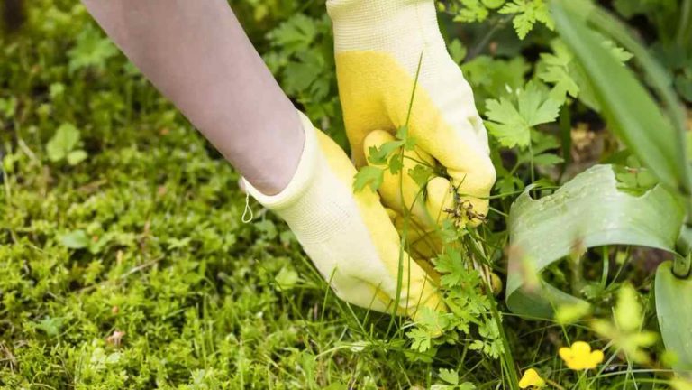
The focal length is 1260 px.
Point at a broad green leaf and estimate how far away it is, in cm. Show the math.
Pixel: (580, 228)
Endpoints: (510, 266), (667, 190)
Size in pixels = √((667 - 510)² + (266 - 190)²) = 174 px
Actual size ≈ 13.0 cm
Distance from the camera = focal length · actual size / size in pixels = 1260 · 13.0 / 174 = 94.1 cm
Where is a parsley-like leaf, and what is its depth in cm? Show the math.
Pixel: (520, 115)
Endpoints: (489, 130), (558, 100)
Size in pixels = √((558 - 489)² + (130 - 100)²) = 75 px
Actual size ≈ 6.1 cm
Distance from the camera = focal length · actual size / size in pixels = 1260 · 6.1 / 75 = 102.5 cm
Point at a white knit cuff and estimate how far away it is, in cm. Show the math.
Pixel: (297, 177)
Endpoints: (270, 208), (316, 137)
Size in pixels = √((316 - 270)² + (208 - 137)²) = 85 px
Actual size ≈ 6.5 cm
Distance from the camera = focal length · actual size / size in pixels = 1260 · 6.5 / 85 = 96.4 cm
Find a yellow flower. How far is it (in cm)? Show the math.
Pixel: (580, 356)
Endpoints: (559, 353), (602, 358)
Size in pixels = √((602 - 559)² + (358 - 353)²) = 43 px
Actual size ≈ 2.9 cm
Distance from the camera = focal length · actual size / size in pixels = 1260 · 2.9 / 43 = 85.0 cm
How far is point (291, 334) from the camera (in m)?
1.055
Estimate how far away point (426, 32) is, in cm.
98.6
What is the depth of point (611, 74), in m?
0.779
